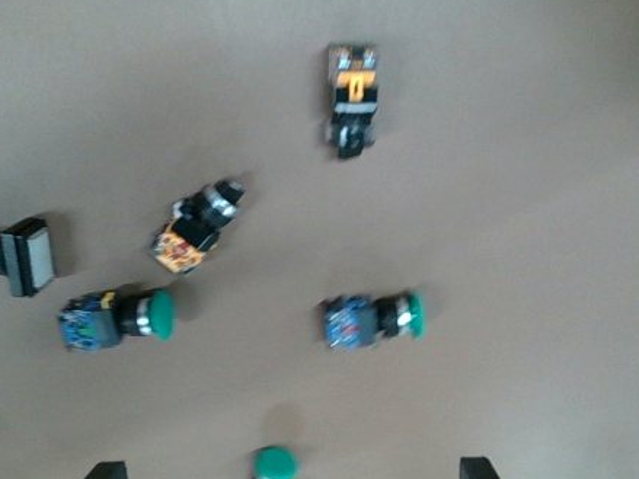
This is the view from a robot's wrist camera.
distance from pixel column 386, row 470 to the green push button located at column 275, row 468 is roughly 12 cm
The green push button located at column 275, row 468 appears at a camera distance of 49 cm.
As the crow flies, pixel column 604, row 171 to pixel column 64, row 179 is 41 cm.
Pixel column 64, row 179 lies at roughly 41 cm from the camera.
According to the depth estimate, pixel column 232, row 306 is 46 cm from the camera.
